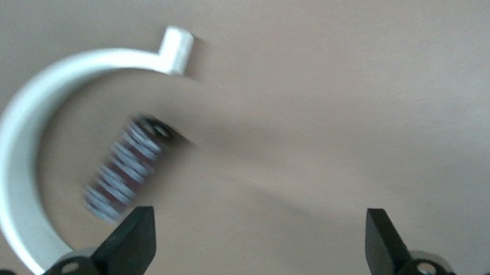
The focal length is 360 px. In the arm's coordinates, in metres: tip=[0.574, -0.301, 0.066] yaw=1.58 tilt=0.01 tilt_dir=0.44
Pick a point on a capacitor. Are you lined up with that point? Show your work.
Capacitor: pixel (126, 168)
Going straight down, the gripper lands at: (267, 175)
Error right in the image ~ -0.081 m
Error up in the image ~ 0.015 m
Image right, in the arm's axes = (cos(yaw), sin(yaw)) = (cos(1.58), sin(1.58)) = (-0.009, 1.000)
Image up, in the arm's axes = (-sin(yaw), cos(yaw)) = (-1.000, -0.009)
Move = error right * image right + error up * image up = -0.081 * (-0.009, 1.000) + 0.015 * (-1.000, -0.009) = (-0.014, -0.081) m
Goal = tip + move = (0.574, -0.301) + (-0.014, -0.081) = (0.560, -0.382) m
Length of the move = sqrt((-0.014)**2 + (-0.081)**2) = 0.082 m
Lined up (within 0.02 m)? 0.082 >= 0.02, so no
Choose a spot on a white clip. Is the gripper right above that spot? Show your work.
White clip: pixel (29, 134)
Going straight down, the gripper lands at: (267, 175)
Error right in the image ~ -0.154 m
Error up in the image ~ 0.031 m
Image right, in the arm's axes = (cos(yaw), sin(yaw)) = (cos(1.58), sin(1.58)) = (-0.009, 1.000)
Image up, in the arm's axes = (-sin(yaw), cos(yaw)) = (-1.000, -0.009)
Move = error right * image right + error up * image up = -0.154 * (-0.009, 1.000) + 0.031 * (-1.000, -0.009) = (-0.030, -0.154) m
Goal = tip + move = (0.574, -0.301) + (-0.030, -0.154) = (0.544, -0.455) m
Length of the move = sqrt((-0.030)**2 + (-0.154)**2) = 0.157 m
Lined up (within 0.02 m)? 0.157 >= 0.02, so no
